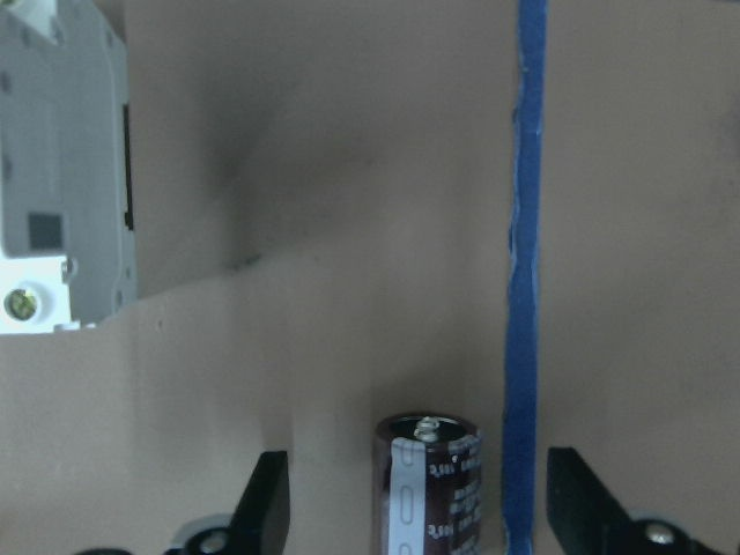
[request] Which sits further from the lens, the spot at pixel x=102, y=96 or the spot at pixel x=361, y=115?
[A] the spot at pixel x=102, y=96
[B] the spot at pixel x=361, y=115
[reply] [B]
[request] Along the viewing direction, how far away is the spot at pixel x=689, y=503?
[A] 17.9 centimetres
[B] 3.9 centimetres
[C] 8.3 centimetres
[reply] [A]
[request] How far back from the lens is the spot at pixel x=434, y=67?
[A] 16.0 centimetres
[B] 8.2 centimetres
[C] 5.8 centimetres
[D] 11.4 centimetres
[reply] [A]
[request] Judge whether the spot at pixel x=365, y=126 lies more than 30 centimetres away from the camera.
[A] No
[B] Yes
[reply] [A]
